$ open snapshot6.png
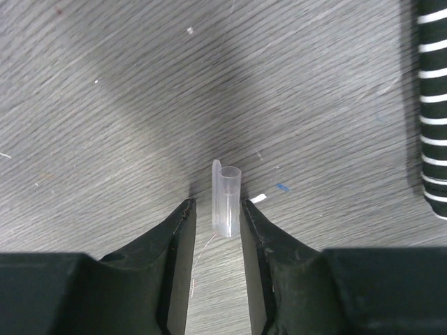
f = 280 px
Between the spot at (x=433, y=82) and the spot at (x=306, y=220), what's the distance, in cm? 8.6 cm
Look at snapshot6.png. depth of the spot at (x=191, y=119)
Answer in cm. 12.7 cm
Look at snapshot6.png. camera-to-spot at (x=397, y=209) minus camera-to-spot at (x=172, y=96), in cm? 2.3 cm
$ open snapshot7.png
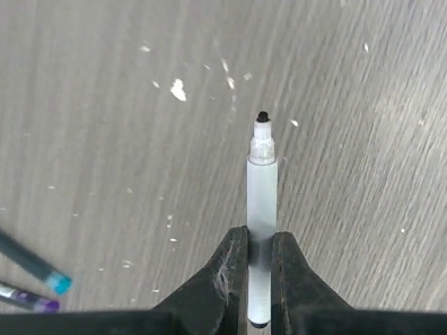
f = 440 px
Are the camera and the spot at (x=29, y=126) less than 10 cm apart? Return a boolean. false
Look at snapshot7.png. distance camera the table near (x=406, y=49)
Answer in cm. 20.3 cm
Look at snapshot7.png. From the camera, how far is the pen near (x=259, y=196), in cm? 12.8 cm
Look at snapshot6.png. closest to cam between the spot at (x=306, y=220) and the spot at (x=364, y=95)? the spot at (x=364, y=95)
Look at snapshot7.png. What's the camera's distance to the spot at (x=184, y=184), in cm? 24.3 cm
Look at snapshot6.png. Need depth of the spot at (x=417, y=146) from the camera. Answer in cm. 12.6 cm
